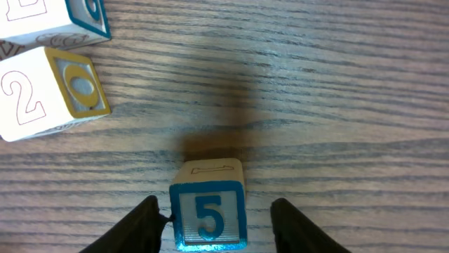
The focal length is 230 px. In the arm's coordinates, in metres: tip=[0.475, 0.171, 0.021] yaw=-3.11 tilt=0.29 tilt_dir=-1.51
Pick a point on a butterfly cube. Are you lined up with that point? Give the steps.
Butterfly cube: at (58, 24)
Where the gripper would land: (222, 209)
Offset right in the picture ≈ -0.061 m
Offset up in the picture ≈ 0.073 m
Picture right, in the arm's axes = (cos(yaw), sin(yaw)) = (cos(-3.11), sin(-3.11)) = (-1.000, -0.032)
Picture up, in the arm's axes = (-sin(yaw), cos(yaw)) = (0.032, -1.000)
Move = offset right × picture right + offset up × picture up = -0.061 × (-1.000, -0.032) + 0.073 × (0.032, -1.000) = (0.063, -0.071) m
New position = tip + move = (0.475, 0.171) + (0.063, -0.071) = (0.538, 0.100) m
Distance to move = √(0.063² + (-0.071)²) = 0.095 m
Lined up (within 0.02 m)? 0.095 ≥ 0.02, so no
